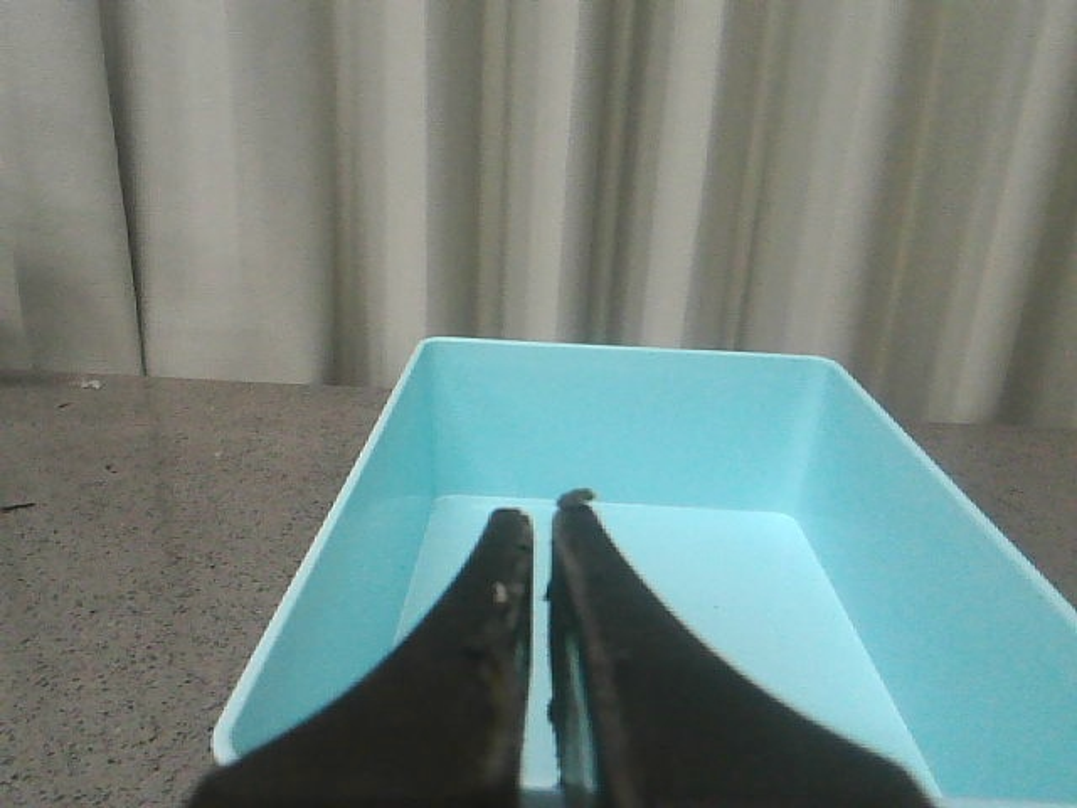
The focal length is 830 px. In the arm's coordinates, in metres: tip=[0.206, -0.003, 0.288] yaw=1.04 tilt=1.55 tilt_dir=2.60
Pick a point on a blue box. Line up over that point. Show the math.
Blue box: at (776, 509)
Where the gripper would land: below the image
Gap right in the image ≈ 0.170 m
Gap up in the image ≈ 0.337 m
Image right, in the arm's axes = (cos(yaw), sin(yaw)) = (cos(1.04), sin(1.04)) = (0.506, 0.862)
Image up, in the arm's axes = (-sin(yaw), cos(yaw)) = (-0.862, 0.506)
Move = gap right * image right + gap up * image up = 0.170 * (0.506, 0.862) + 0.337 * (-0.862, 0.506) = (-0.204, 0.317) m
Goal = tip + move = (0.206, -0.003) + (-0.204, 0.317) = (0.002, 0.314) m
Length of the move = sqrt((-0.204)^2 + 0.317^2) = 0.377 m
Lined up before the move (within 0.02 m)? 0.377 >= 0.02, so no
